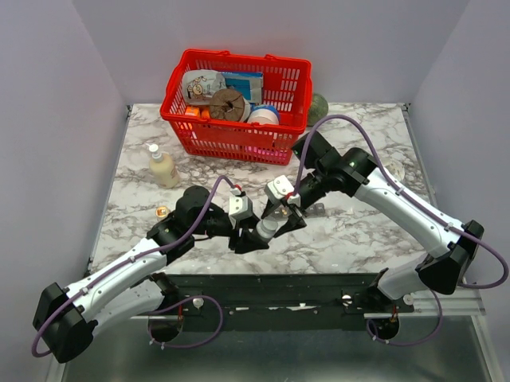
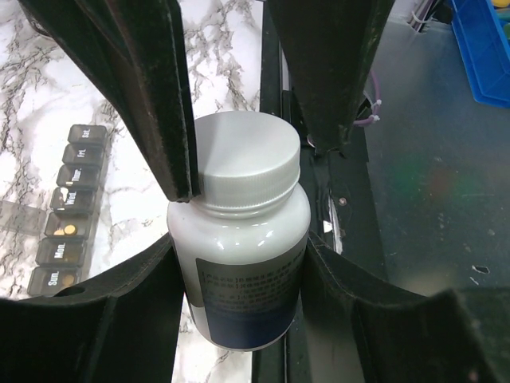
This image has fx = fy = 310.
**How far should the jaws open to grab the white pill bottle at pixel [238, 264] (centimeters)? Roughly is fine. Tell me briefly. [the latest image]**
Around 5 cm, I'd say.

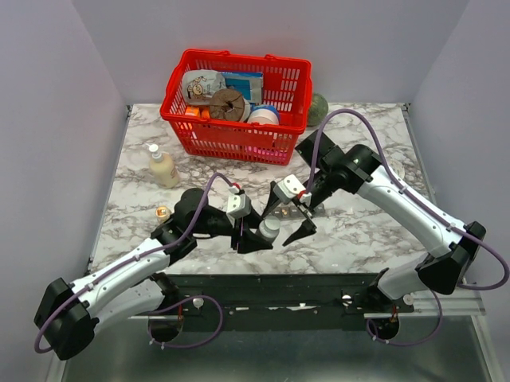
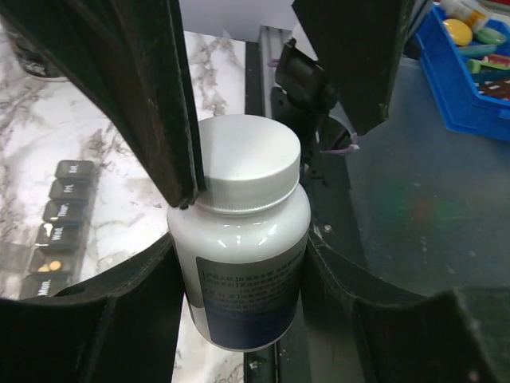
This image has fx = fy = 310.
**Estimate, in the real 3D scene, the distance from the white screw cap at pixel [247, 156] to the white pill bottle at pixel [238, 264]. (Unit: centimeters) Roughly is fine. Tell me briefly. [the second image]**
Somewhere around 3 cm.

